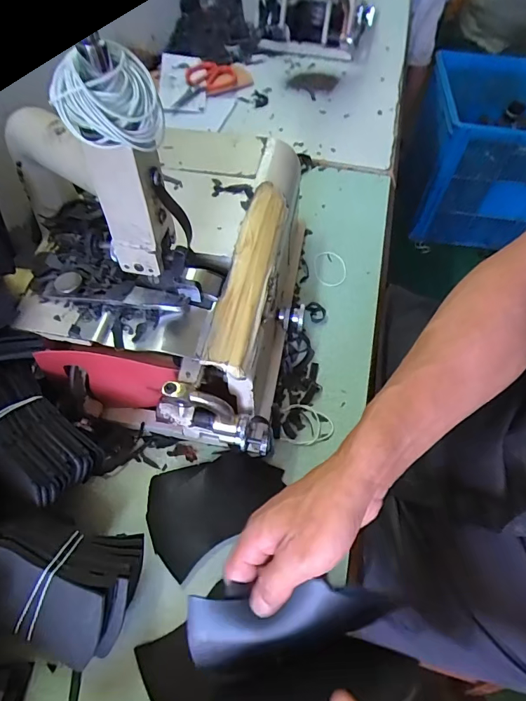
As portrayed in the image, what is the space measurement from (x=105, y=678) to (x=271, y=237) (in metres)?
0.426

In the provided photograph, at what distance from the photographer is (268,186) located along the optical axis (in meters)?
0.485

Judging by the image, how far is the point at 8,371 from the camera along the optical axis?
375 mm

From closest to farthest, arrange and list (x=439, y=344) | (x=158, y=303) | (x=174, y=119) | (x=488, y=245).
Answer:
(x=439, y=344), (x=158, y=303), (x=174, y=119), (x=488, y=245)

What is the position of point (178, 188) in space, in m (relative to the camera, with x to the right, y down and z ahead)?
(-0.100, -0.192, 0.499)

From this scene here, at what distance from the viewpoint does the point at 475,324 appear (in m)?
0.309

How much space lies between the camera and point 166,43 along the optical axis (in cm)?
140.9

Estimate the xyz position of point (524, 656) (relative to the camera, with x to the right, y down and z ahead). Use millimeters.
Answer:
(201, 235, 322)

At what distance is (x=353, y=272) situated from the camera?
2.043ft

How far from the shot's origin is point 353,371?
0.519 meters

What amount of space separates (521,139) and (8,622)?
2158mm

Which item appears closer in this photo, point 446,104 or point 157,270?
point 157,270

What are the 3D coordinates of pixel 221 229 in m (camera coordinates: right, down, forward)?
(-0.045, -0.130, 0.453)

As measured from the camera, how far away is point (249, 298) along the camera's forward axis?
40.0 centimetres

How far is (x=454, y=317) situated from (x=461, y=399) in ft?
0.208

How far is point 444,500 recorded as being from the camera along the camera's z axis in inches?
14.64

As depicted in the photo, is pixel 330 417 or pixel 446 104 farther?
pixel 446 104

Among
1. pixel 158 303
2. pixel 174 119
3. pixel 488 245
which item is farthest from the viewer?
pixel 488 245

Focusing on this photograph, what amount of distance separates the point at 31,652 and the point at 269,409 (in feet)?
0.993

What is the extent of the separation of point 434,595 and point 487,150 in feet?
5.958

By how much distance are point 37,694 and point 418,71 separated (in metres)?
2.450

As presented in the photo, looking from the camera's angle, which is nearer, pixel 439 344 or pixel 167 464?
pixel 439 344

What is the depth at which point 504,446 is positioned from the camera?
0.338 meters
